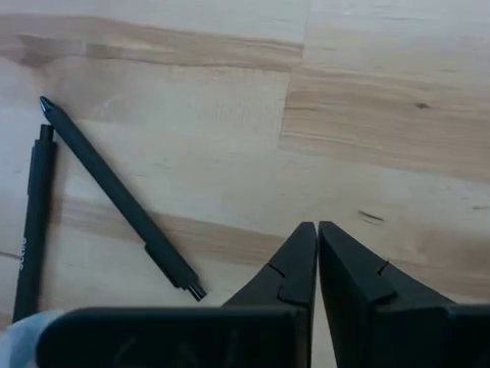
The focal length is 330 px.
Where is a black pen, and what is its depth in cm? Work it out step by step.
Pixel: (42, 162)
Endpoints: (25, 317), (47, 124)
Size in pixels = √((47 − 25)² + (317 − 124)²) = 194 px
True size ≈ 11.3 cm
Depth = focal length × true size / size in pixels = 330 × 11.3 / 194 = 19.2 cm
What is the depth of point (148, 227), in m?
0.177
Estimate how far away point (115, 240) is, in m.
0.187
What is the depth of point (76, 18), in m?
0.192
